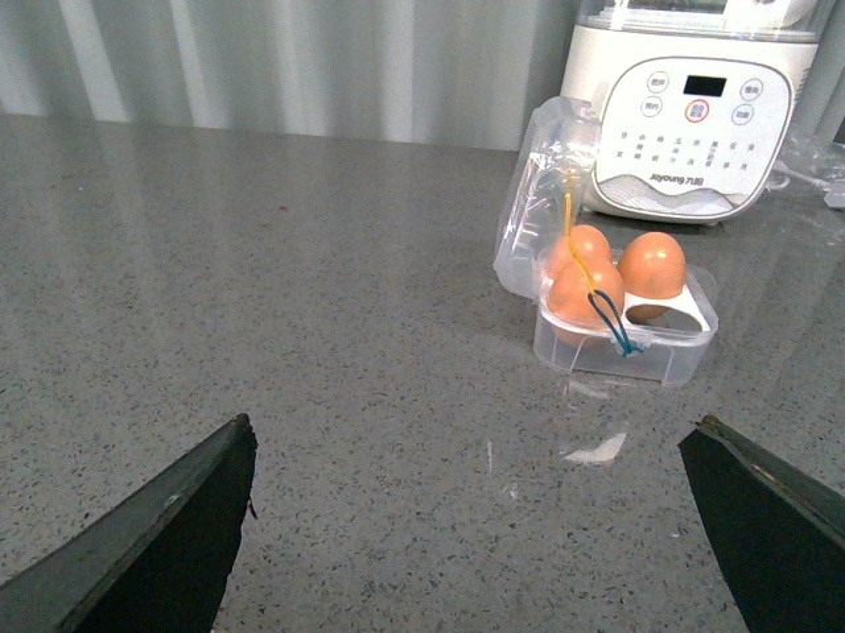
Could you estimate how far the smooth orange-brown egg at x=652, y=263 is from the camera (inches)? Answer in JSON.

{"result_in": 12.7}

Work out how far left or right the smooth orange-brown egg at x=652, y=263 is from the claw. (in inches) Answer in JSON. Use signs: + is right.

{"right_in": 5.3}

